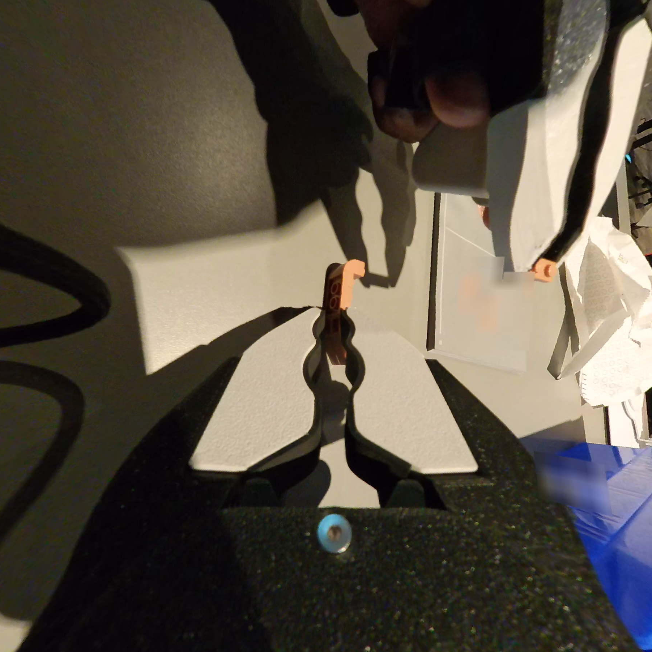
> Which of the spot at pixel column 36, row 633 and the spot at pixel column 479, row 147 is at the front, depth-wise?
spot at pixel column 36, row 633
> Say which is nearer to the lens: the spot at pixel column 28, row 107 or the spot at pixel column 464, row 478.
spot at pixel column 464, row 478
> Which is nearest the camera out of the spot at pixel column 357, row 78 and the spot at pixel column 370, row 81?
spot at pixel column 370, row 81
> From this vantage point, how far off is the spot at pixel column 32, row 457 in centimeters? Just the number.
9.6
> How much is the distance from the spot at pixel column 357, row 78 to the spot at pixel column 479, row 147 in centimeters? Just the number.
13.3
